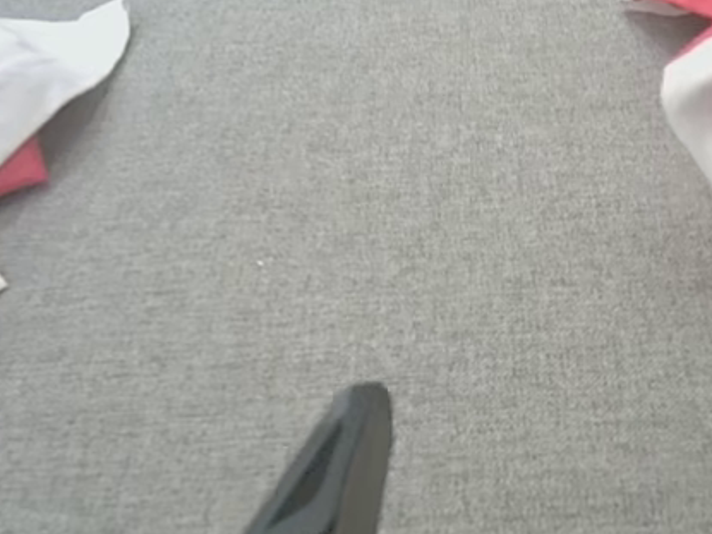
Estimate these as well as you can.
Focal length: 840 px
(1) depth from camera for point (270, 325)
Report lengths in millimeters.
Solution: 184
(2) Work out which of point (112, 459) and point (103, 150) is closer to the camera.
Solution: point (112, 459)
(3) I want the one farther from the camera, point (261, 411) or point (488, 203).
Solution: point (488, 203)
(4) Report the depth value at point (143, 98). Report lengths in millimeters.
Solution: 258
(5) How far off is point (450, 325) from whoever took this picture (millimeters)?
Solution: 175
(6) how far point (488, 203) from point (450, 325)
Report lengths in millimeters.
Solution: 39
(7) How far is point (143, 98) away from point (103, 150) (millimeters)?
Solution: 26
